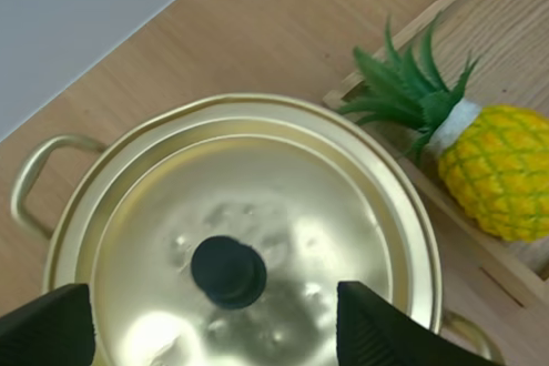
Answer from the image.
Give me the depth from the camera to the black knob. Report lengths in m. Looks like 0.159 m.
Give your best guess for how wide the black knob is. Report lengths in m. 0.023 m or so.
